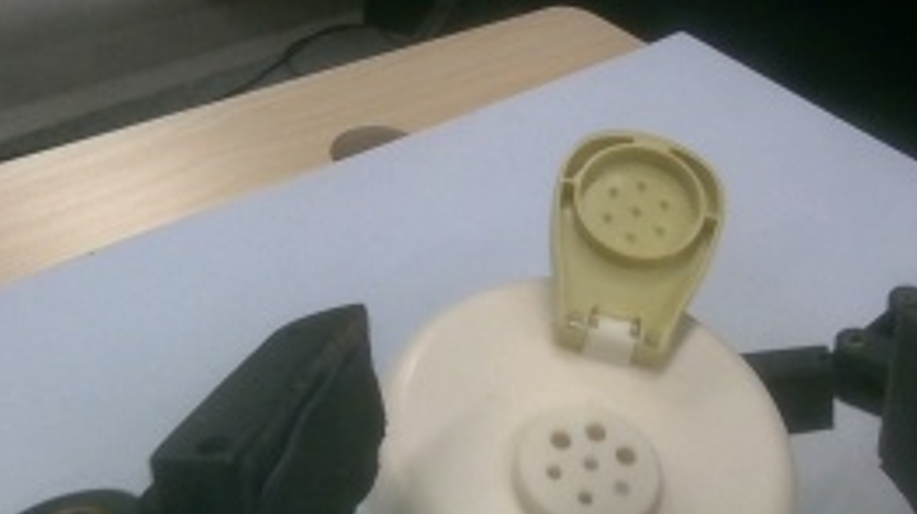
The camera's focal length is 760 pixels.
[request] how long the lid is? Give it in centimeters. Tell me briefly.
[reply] Around 4.5 centimetres long.
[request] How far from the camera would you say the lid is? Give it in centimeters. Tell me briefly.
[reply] It's 14.6 centimetres away.
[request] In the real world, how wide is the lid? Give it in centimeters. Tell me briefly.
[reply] That'd be about 3.0 centimetres.
